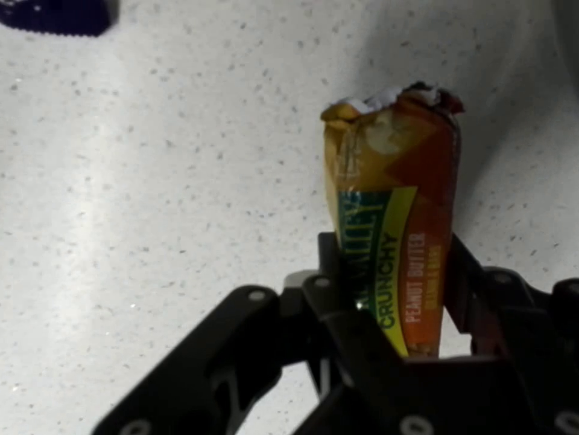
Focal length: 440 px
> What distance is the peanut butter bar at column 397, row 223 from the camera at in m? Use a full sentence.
The depth of the peanut butter bar at column 397, row 223 is 0.136 meters.
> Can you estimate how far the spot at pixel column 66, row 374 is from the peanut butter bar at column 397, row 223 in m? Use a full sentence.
Measured in 3D, the distance from the peanut butter bar at column 397, row 223 to the spot at pixel column 66, row 374 is 0.203 meters.
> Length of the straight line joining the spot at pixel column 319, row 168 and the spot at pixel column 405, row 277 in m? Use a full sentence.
The segment joining the spot at pixel column 319, row 168 and the spot at pixel column 405, row 277 has a length of 0.073 meters.
